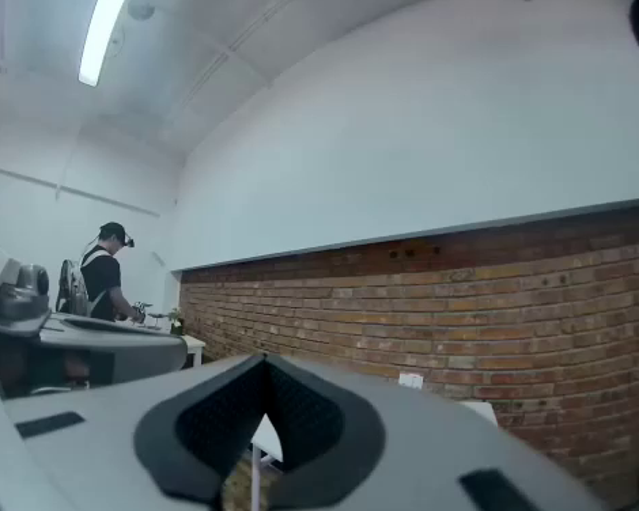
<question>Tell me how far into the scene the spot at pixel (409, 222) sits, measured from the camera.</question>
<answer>81.8 centimetres.</answer>
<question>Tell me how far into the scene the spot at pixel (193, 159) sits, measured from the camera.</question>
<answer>217.5 centimetres.</answer>
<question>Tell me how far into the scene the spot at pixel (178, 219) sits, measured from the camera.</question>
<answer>209.2 centimetres.</answer>
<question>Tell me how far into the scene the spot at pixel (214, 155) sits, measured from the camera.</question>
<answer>185.4 centimetres.</answer>
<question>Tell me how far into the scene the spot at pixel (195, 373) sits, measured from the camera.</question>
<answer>7.4 centimetres.</answer>
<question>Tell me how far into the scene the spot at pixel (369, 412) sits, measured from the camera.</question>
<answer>6.1 centimetres.</answer>
